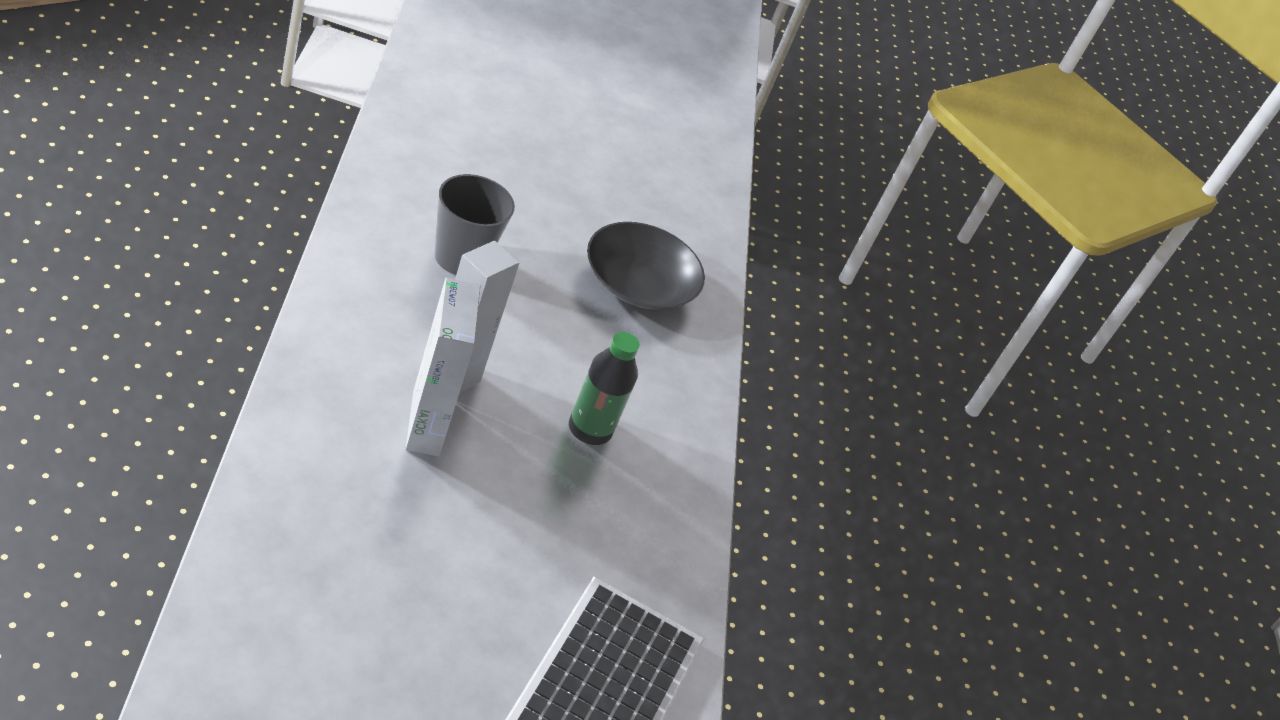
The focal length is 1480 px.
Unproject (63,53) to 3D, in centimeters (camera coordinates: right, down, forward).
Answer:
(-108.2, -57.5, 278.4)

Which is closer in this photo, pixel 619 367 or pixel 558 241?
pixel 619 367

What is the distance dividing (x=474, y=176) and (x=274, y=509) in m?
0.50

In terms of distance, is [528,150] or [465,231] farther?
[528,150]

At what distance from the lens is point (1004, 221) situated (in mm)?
3338

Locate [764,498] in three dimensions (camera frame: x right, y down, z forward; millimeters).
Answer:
(212, 236, 2531)

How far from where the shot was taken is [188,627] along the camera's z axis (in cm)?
136.3

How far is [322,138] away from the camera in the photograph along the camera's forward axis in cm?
283.7

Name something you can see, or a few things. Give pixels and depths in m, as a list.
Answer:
- bottle [605,391]: 1.608 m
- cup [471,207]: 1.806 m

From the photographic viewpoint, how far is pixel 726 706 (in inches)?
87.20

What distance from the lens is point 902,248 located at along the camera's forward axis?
3151mm

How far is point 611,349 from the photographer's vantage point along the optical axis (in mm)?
1590

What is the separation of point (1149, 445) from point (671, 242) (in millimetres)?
1447

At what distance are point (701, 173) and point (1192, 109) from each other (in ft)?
7.85

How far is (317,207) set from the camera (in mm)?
2700

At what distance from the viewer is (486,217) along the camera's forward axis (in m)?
1.81

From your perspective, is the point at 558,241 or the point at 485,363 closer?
the point at 485,363

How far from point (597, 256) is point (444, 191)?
0.720 feet
